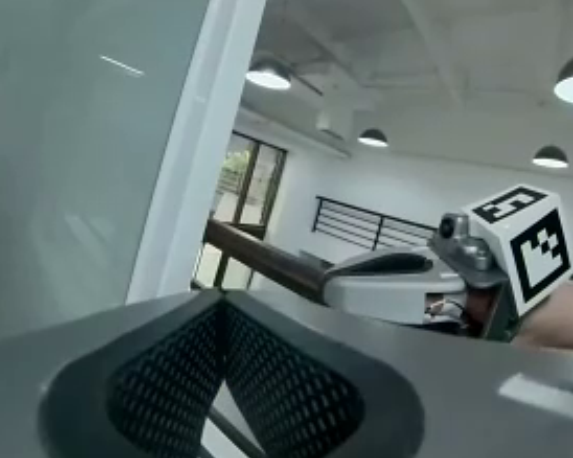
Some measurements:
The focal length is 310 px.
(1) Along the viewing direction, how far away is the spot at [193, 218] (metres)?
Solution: 0.840 m
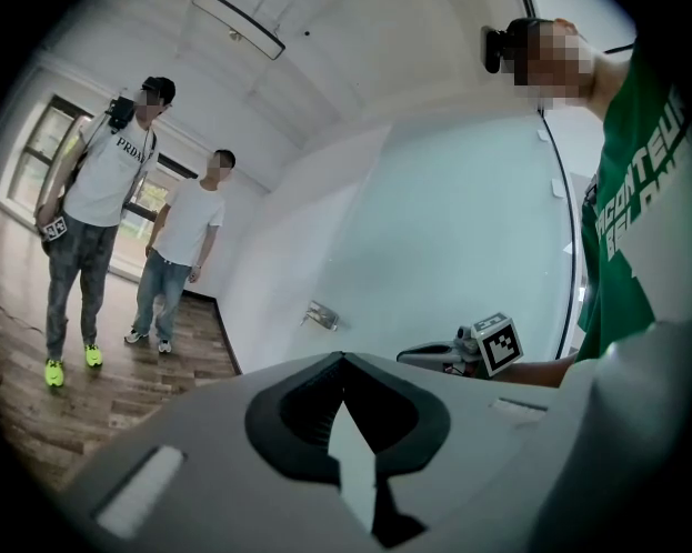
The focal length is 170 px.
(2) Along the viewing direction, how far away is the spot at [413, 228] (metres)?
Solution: 0.609 m
